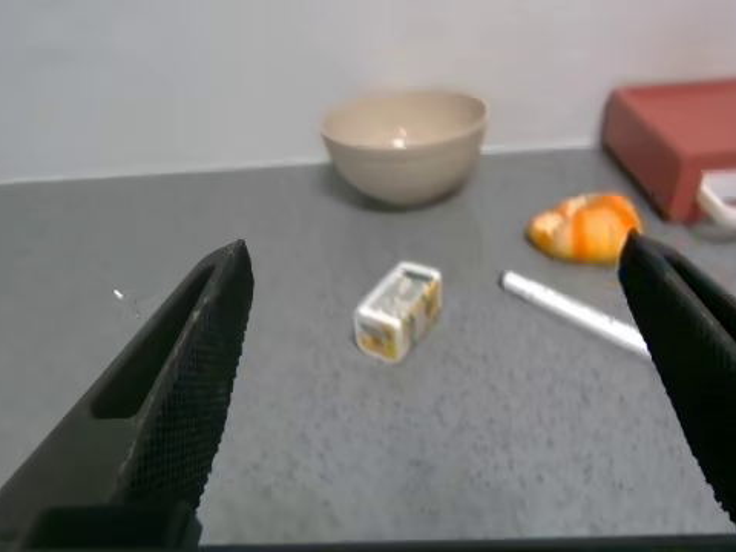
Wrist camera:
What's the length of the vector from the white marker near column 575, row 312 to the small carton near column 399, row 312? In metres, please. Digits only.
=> 0.148
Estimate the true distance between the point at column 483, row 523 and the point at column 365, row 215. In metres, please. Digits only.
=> 0.379
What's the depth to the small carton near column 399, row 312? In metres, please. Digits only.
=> 0.380
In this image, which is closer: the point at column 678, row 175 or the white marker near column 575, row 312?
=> white marker near column 575, row 312
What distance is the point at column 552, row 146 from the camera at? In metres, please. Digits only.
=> 0.682
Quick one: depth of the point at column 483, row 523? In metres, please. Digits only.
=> 0.285
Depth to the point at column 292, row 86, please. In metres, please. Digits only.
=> 0.676
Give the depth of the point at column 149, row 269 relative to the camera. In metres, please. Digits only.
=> 0.548
